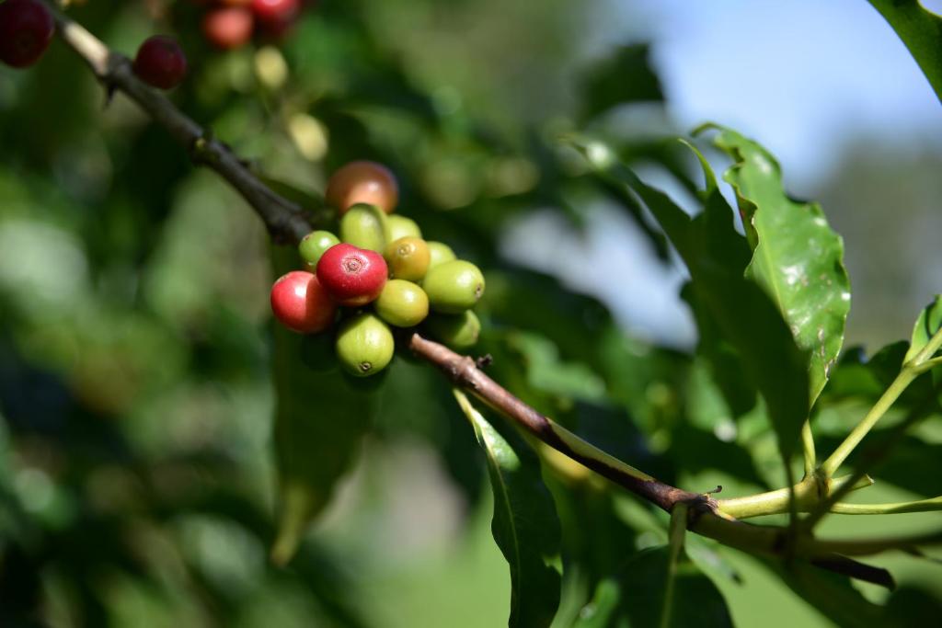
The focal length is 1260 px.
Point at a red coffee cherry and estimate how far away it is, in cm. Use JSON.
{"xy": [362, 187], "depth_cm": 28.2}
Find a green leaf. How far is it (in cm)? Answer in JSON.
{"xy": [729, 297], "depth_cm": 24.2}
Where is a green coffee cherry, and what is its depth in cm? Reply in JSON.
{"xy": [364, 345], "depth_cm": 25.6}
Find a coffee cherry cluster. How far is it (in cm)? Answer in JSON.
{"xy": [377, 276], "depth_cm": 25.3}
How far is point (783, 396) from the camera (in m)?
0.235
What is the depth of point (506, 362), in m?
0.306
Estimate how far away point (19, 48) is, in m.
0.268
